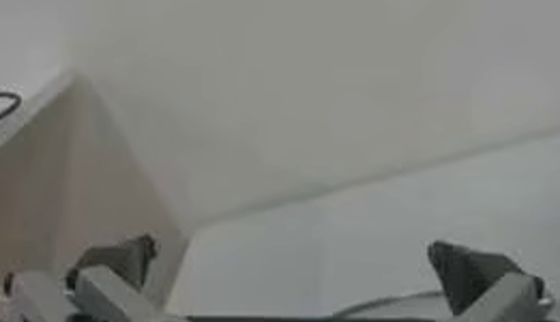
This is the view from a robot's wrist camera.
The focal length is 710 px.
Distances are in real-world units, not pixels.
how far point (286, 1) from point (82, 1)
Roughly is fine.
8 inches.
What distance is point (410, 52) from the camera at? Roughly is fine.
26 inches.
what depth is point (211, 7) at
Roughly is fine.
27 inches.
Distance of point (37, 194) from the lens? Roughly is fine.
31 inches.
How far away from the viewer does point (286, 1) sit? Roughly is fine.
26 inches.
